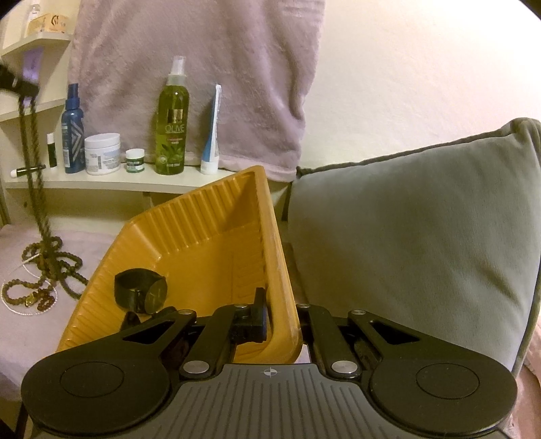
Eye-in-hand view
Length of the straight line joining the towel at pixel 203,68 and the orange tray at pixel 203,237 (cm)? Digits only.

25.6

Range to point 254,324 (cm)? Digits only.

8.5

Give an estimate of the distance between point 152,226 and the black watch at pixel 140,290. Answer in cm. Digits only.

10.1

From this vantage point, how far off is the towel at pixel 203,68 (cm)? Digits only.

31.5

What's the camera's distance to the black watch at pixel 140,290 (cm)? Digits only.

21.8

How far are point 254,324 and point 433,96 from each other (cm)? Digits only.

59.2

Of point 202,119 and the orange tray at pixel 203,237, which has the smaller depth?

orange tray at pixel 203,237

Depth of point 383,220 from the viewer (cm)? Digits only.

22.1

